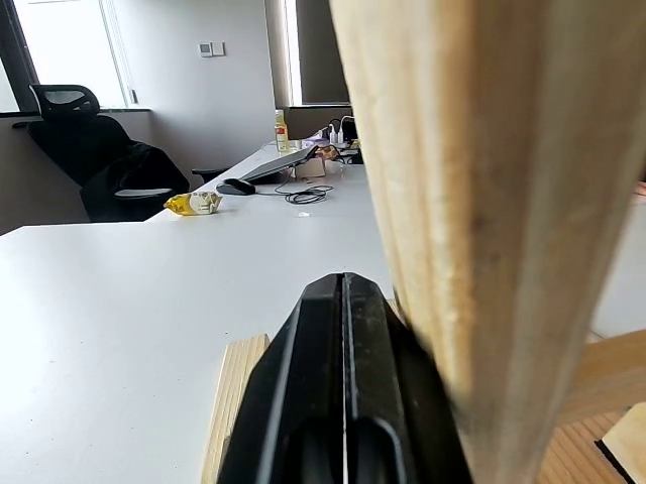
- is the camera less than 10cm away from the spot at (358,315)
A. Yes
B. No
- A. Yes
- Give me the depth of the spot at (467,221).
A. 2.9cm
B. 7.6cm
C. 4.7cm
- C. 4.7cm
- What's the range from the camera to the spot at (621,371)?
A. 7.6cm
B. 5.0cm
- A. 7.6cm
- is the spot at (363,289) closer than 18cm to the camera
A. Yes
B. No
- A. Yes
